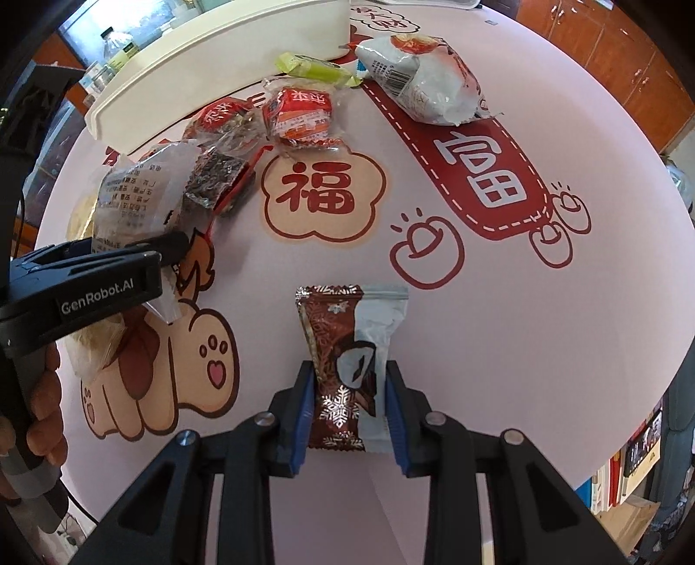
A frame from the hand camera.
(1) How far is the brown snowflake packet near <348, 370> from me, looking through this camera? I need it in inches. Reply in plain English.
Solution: The distance between the lens and the brown snowflake packet near <348, 370> is 4.0 in.
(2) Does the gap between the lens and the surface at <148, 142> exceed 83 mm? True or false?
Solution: True
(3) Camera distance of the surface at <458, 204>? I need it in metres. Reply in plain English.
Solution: The surface at <458, 204> appears at a camera distance of 0.146 m.
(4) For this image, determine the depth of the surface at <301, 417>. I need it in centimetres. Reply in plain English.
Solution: The camera sees the surface at <301, 417> at a depth of 8.0 cm.
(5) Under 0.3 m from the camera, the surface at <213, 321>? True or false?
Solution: True
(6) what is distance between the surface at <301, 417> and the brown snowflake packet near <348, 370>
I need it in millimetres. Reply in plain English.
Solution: The segment joining the surface at <301, 417> and the brown snowflake packet near <348, 370> has a length of 30 mm.
